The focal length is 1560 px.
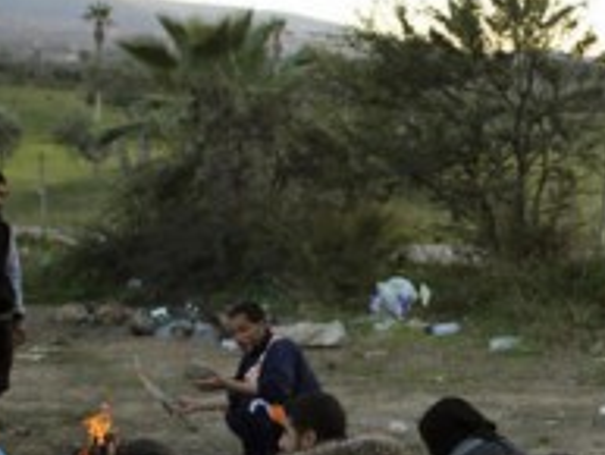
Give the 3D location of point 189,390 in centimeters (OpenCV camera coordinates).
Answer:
(-93, 136, 1318)

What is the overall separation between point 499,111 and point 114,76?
3551cm

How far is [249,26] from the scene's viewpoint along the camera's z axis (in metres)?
27.8

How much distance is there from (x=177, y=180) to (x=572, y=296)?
5.38m

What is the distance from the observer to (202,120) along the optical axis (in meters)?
18.8

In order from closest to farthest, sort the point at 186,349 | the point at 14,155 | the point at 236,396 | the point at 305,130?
the point at 236,396
the point at 186,349
the point at 305,130
the point at 14,155

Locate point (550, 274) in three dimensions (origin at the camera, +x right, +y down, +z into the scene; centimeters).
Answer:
(259, 49, 1625)

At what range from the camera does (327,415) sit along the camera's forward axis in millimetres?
6216

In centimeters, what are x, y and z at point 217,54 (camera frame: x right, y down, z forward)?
(-142, -296, 2751)

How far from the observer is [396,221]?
18124 mm

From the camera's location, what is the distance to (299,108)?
61.2 feet

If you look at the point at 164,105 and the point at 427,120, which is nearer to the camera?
the point at 427,120

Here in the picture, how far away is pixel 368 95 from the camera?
17.9m

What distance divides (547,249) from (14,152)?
30039mm

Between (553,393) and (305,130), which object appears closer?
(553,393)

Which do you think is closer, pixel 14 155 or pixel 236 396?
pixel 236 396

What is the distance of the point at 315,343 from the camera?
1520cm

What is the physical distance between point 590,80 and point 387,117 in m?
2.36

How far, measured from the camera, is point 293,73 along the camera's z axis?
20.0m

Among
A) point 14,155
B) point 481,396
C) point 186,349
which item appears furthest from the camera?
point 14,155

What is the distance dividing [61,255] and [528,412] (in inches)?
359

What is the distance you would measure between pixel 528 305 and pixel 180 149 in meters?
5.33

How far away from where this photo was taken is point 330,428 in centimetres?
624
